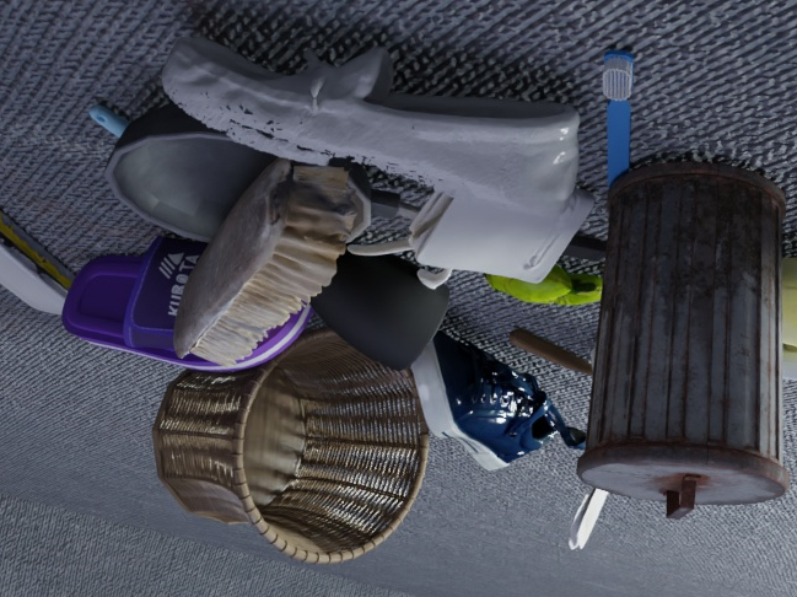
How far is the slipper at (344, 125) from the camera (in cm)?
65.8
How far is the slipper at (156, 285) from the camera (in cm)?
96.1
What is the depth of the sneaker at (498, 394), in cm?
111.6
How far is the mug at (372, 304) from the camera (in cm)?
91.4
